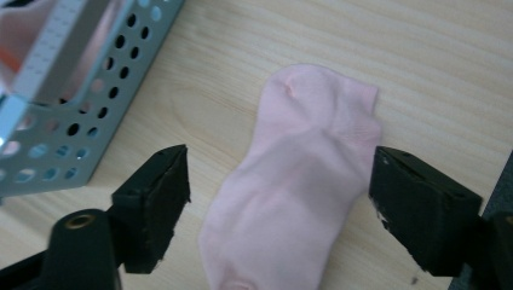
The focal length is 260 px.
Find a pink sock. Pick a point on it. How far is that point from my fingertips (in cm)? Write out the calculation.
Where the fingertips would meet: pixel (276, 160), depth ≈ 11.2 cm
Pink sock: pixel (289, 192), depth ≈ 17.2 cm
Ahead = object depth − fingertip depth = 17.2 − 11.2 = 6.0 cm
Right of the fingertips ≈ 1.3 cm
Down from the fingertips ≈ 2.5 cm
Distance = √(ahead² + right² + down²) = √(6.0² + 1.3² + 2.5²) = 6.6 cm
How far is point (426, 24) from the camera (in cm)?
17.0
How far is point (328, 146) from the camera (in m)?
0.171
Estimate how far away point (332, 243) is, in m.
0.166
